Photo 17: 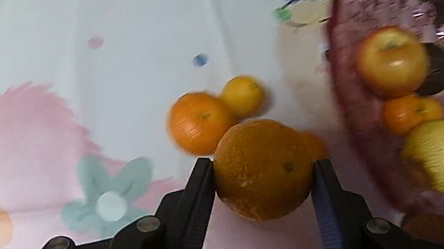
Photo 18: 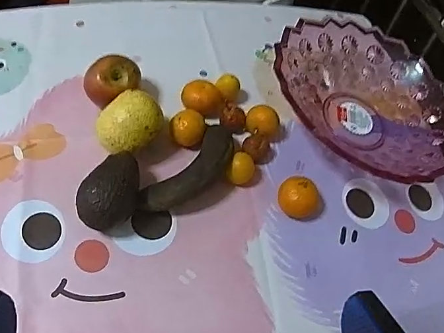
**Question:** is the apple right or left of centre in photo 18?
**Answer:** left

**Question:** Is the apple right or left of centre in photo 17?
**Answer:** right

